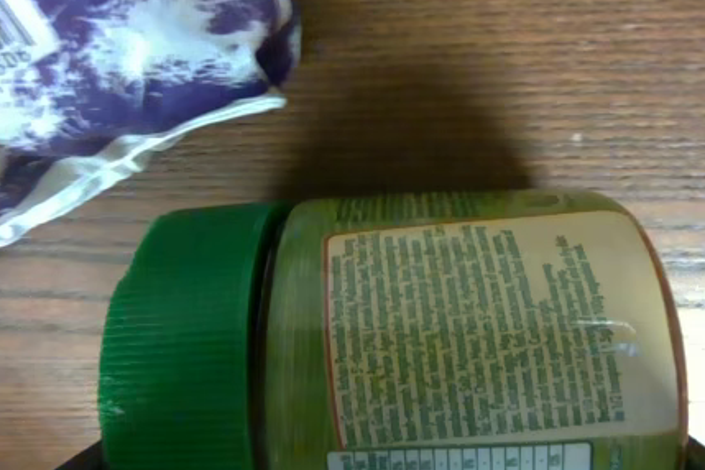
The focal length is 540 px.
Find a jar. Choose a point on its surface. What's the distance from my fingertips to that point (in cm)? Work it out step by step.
Where the fingertips would meet: at (393, 452), depth ≈ 9.5 cm
Jar: at (393, 359), depth ≈ 7.3 cm
Forward = object depth − fingertip depth = 7.3 − 9.5 = -2.2 cm
Right of the fingertips ≈ 0.0 cm
Down from the fingertips ≈ -2.1 cm
Straight-line distance = √(forward² + right² + down²) = √((-2.2)² + 0.0² + (-2.1)²) = 3.0 cm
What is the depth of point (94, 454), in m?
0.08
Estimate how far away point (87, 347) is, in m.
0.15
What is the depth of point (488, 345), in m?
0.07
